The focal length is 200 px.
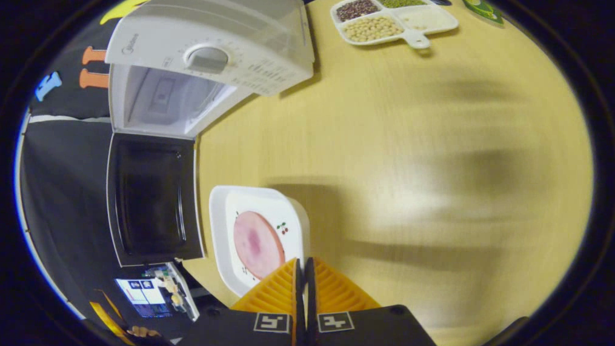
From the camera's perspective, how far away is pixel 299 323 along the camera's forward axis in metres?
0.062

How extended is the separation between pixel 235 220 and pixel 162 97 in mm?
419

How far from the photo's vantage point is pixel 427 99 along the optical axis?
14.1cm

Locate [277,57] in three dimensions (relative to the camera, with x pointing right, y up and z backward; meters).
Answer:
(-0.028, 0.131, -0.160)

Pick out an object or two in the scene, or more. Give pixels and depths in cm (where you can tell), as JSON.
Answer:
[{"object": "white divided tray", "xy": [393, 16]}, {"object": "square white plate", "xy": [266, 205], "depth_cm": 19.4}, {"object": "pale wooden desk", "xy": [393, 143], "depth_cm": 16.4}]

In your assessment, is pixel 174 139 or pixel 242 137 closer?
pixel 242 137

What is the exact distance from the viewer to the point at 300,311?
73 millimetres

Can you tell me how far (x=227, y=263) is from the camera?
239 mm

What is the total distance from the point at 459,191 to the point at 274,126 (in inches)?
9.59

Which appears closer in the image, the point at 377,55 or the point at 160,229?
the point at 377,55

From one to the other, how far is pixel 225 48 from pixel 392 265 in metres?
0.275

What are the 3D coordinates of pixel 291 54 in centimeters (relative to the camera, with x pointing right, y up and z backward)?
(-1.5, 14.5, -17.2)

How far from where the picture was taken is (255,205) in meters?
0.207

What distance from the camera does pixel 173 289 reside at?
28.21 inches

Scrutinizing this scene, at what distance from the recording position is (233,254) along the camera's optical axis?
239 mm

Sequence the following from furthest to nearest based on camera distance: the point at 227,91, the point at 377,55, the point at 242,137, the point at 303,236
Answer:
the point at 242,137 → the point at 227,91 → the point at 377,55 → the point at 303,236

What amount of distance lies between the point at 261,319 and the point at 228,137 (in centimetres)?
36.2

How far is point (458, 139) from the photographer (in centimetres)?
12.4
